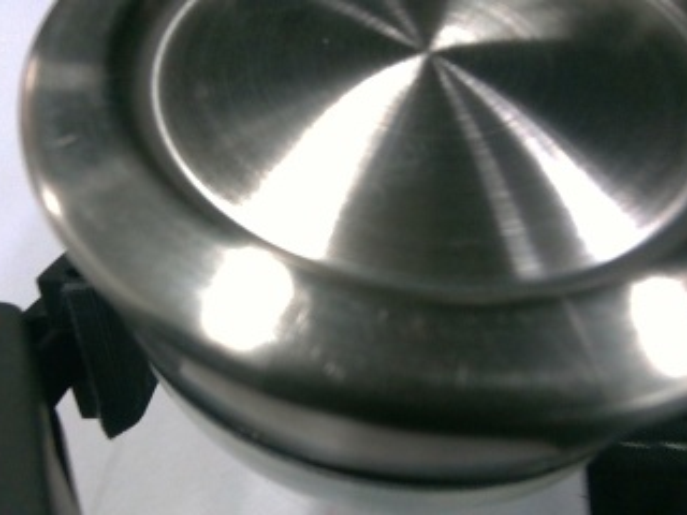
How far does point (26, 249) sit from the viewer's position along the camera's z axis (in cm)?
24.8

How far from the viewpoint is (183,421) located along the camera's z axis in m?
0.208

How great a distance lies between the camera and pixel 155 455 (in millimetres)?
199

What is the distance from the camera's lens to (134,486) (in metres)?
0.193

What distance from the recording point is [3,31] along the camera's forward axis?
34.8 cm

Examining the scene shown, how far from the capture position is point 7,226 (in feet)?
0.839

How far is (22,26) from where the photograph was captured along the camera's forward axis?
1.152 feet

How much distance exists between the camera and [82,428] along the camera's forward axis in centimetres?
20.4

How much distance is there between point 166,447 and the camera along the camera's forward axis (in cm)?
20.1
